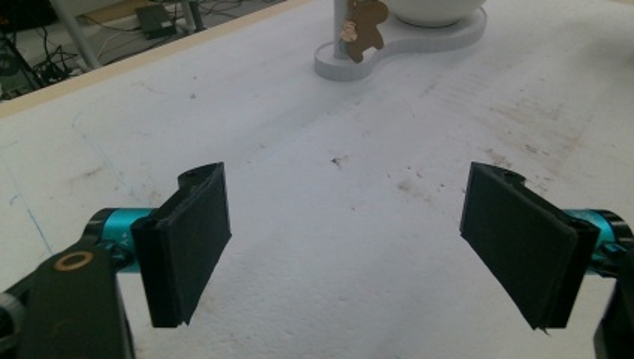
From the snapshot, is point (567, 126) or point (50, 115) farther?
point (50, 115)

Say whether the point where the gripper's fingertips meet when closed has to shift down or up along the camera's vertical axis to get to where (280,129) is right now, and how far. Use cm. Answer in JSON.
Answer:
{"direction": "up", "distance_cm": 4.7}

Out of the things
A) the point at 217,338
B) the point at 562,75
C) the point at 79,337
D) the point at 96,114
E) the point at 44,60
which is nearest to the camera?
the point at 79,337

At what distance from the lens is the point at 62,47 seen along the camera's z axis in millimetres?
1653

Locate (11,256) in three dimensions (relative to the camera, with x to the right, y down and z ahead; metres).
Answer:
(-0.174, 0.044, 0.183)

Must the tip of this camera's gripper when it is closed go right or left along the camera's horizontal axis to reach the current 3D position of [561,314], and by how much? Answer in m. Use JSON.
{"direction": "right", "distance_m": 0.046}

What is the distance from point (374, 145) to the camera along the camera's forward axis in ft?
0.795

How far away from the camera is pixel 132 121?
0.888ft

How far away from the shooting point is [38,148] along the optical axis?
0.249 meters

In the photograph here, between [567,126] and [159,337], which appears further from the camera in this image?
[567,126]

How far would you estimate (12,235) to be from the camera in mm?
193

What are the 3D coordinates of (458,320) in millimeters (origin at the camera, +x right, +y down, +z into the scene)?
(68, 68, 156)

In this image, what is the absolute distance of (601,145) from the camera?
239mm

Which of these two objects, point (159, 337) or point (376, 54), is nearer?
point (159, 337)

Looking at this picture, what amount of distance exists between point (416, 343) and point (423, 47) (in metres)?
0.296

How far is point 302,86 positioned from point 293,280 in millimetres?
192

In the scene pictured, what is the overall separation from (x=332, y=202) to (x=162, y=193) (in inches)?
4.44

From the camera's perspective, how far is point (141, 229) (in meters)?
0.070

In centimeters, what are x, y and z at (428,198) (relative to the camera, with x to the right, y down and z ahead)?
(7.1, 1.2, 20.7)

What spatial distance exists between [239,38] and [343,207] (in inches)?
10.80

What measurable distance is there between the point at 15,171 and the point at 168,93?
12.8 cm

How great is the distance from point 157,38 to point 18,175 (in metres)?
1.951

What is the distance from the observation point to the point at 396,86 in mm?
299

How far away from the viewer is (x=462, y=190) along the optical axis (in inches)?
8.31

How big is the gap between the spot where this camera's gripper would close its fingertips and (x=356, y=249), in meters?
0.078

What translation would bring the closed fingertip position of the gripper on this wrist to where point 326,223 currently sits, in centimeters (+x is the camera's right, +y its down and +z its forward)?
(-0.4, 1.9, 8.2)

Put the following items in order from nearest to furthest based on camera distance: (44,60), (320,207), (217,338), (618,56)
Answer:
(217,338), (320,207), (618,56), (44,60)
